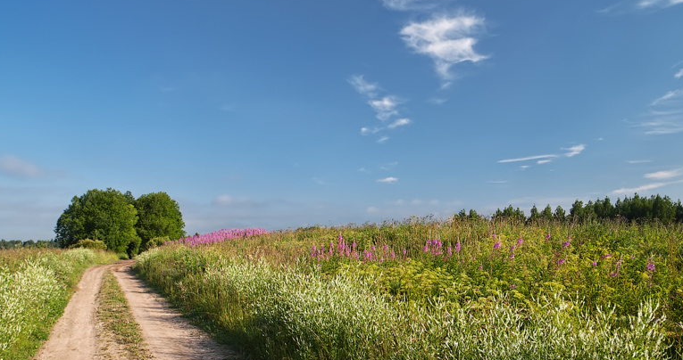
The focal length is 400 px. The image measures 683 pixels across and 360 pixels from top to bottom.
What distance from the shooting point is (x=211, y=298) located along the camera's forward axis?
1182cm

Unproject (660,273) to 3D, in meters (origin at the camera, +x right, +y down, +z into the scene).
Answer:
(6.12, 1.79, 7.61)

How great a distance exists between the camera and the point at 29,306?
11608mm

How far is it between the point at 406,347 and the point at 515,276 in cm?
445

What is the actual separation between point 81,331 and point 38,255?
42.1 ft

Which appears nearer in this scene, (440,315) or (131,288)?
(440,315)

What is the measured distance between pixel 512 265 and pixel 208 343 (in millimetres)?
7180

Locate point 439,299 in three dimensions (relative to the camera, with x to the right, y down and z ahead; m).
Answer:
(1.52, 1.85, 6.23)

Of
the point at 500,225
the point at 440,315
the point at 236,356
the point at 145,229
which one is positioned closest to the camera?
the point at 440,315

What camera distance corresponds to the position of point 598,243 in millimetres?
11454

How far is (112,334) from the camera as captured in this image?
34.0 feet

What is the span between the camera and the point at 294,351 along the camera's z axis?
6.93 m

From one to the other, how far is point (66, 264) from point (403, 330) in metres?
23.1

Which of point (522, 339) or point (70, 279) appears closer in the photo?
point (522, 339)

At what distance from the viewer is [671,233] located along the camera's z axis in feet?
40.8

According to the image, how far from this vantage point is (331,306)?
22.2 ft

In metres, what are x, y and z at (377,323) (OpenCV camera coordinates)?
(0.52, 2.07, 5.87)

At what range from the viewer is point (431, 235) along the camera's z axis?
15.1 metres

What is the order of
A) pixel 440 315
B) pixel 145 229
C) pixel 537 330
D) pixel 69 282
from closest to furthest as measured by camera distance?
pixel 537 330, pixel 440 315, pixel 69 282, pixel 145 229

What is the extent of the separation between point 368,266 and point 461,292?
277cm

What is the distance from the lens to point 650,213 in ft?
135

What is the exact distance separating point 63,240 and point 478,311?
64031 millimetres

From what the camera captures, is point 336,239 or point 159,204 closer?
point 336,239
